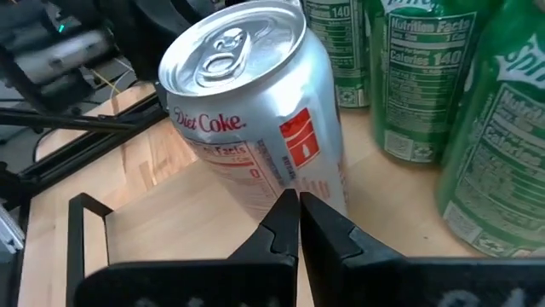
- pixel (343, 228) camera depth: 7.2 centimeters
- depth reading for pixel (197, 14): 17.3 centimeters
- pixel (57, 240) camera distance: 42.9 centimeters
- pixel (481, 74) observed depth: 8.8 centimeters
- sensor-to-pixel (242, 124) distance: 9.4 centimeters
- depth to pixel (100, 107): 63.6 centimeters
